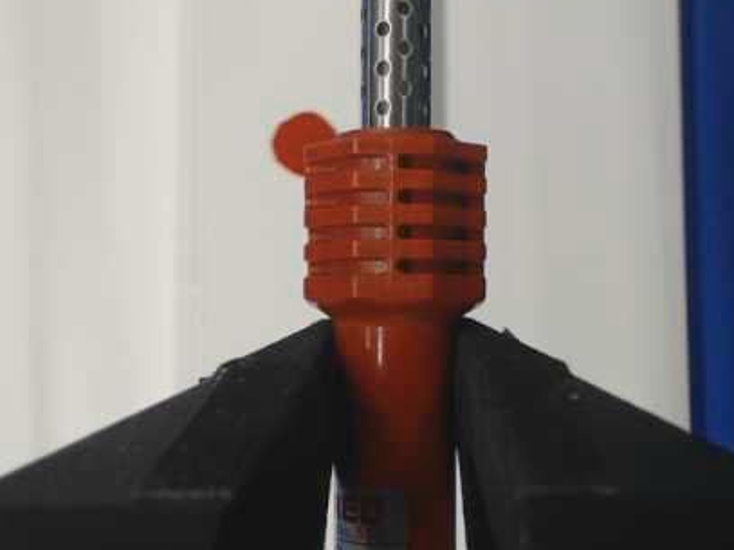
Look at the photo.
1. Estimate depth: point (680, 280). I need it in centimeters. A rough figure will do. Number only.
33
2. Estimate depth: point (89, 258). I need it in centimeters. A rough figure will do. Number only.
31
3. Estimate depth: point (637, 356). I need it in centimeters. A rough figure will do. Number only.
32
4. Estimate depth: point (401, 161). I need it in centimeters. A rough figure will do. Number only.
15
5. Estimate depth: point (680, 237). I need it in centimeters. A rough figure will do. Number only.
33
